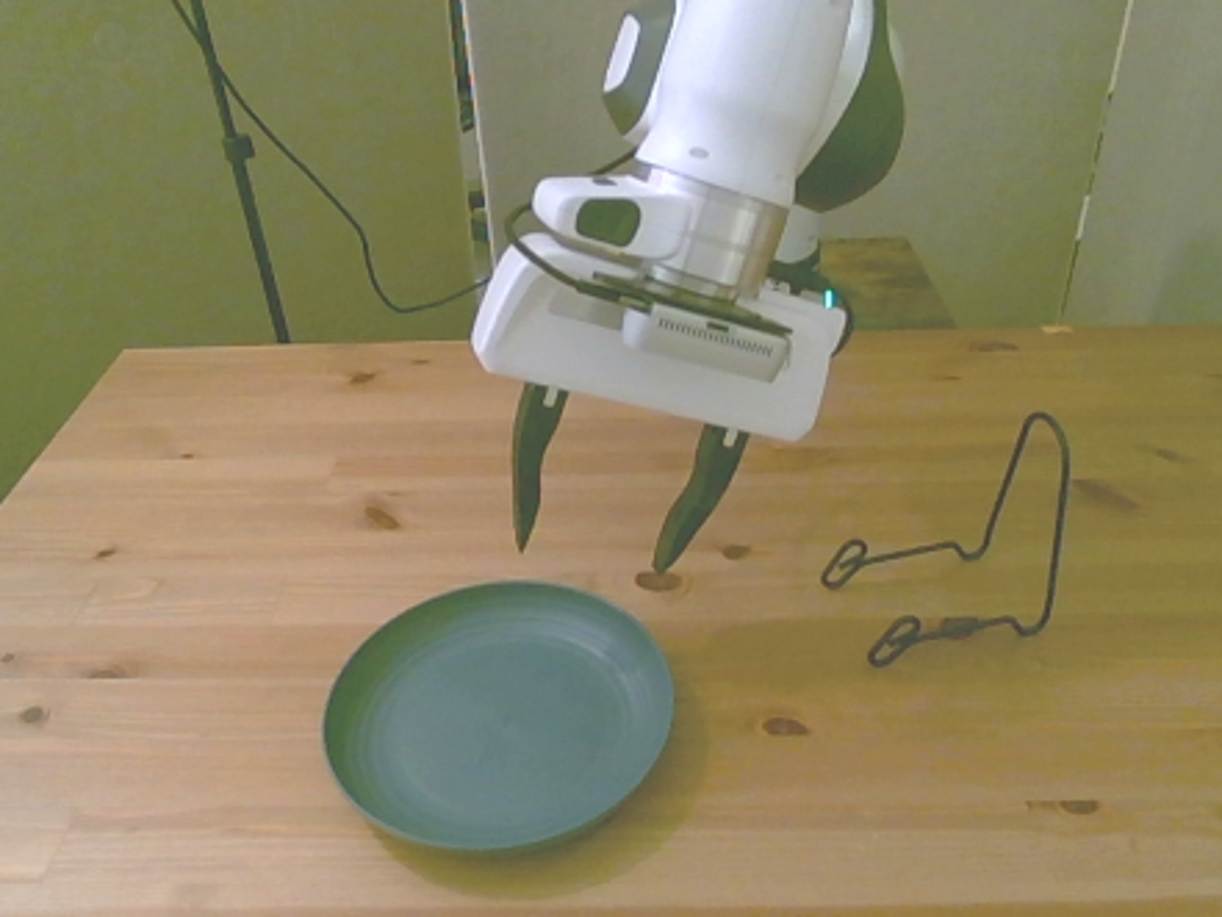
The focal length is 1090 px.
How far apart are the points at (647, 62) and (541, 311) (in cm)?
14.7
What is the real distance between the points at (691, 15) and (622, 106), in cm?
7.9
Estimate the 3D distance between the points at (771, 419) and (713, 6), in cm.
22.2
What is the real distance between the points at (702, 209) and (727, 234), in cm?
1.8
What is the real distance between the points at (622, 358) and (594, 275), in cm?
4.9
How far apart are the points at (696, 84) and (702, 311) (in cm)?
11.7
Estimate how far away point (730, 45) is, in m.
0.52
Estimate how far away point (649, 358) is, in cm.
58.4
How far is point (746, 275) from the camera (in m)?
0.56
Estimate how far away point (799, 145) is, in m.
0.55
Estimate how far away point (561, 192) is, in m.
0.54
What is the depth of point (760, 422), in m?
0.61
